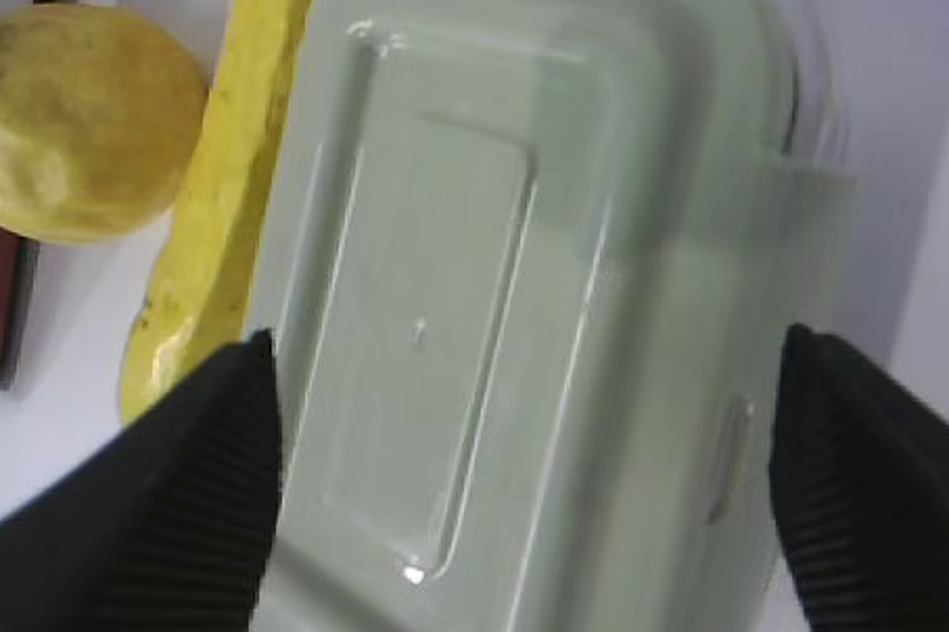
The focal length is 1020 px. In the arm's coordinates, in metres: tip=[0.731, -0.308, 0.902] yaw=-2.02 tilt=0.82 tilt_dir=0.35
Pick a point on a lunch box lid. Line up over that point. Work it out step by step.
Lunch box lid: at (527, 287)
Going straight down, the gripper lands at: (655, 380)
Error right in the picture ≈ -0.021 m
Error up in the picture ≈ 0.013 m
Picture right, in the arm's axes = (cos(yaw), sin(yaw)) = (cos(-2.02), sin(-2.02)) = (-0.434, -0.901)
Picture up, in the arm's axes = (-sin(yaw), cos(yaw)) = (0.901, -0.434)
Move = error right * picture right + error up * picture up = -0.021 * (-0.434, -0.901) + 0.013 * (0.901, -0.434) = (0.021, 0.013) m
Target = tip + move = (0.731, -0.308) + (0.021, 0.013) = (0.752, -0.295) m
Distance to move = sqrt(0.021^2 + 0.013^2) = 0.025 m
Lined up to begin with (within 0.02 m)? 0.025 >= 0.02, so no
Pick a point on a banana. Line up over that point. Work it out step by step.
Banana: at (245, 120)
Going straight down, the gripper lands at: (655, 380)
Error right in the picture ≈ -0.124 m
Error up in the picture ≈ 0.055 m
Picture right, in the arm's axes = (cos(yaw), sin(yaw)) = (cos(-2.02), sin(-2.02)) = (-0.434, -0.901)
Picture up, in the arm's axes = (-sin(yaw), cos(yaw)) = (0.901, -0.434)
Move = error right * picture right + error up * picture up = -0.124 * (-0.434, -0.901) + 0.055 * (0.901, -0.434) = (0.103, 0.088) m
Target = tip + move = (0.731, -0.308) + (0.103, 0.088) = (0.834, -0.220) m
Distance to move = sqrt(0.103^2 + 0.088^2) = 0.135 m
Lined up to begin with (within 0.02 m)? 0.135 >= 0.02, so no
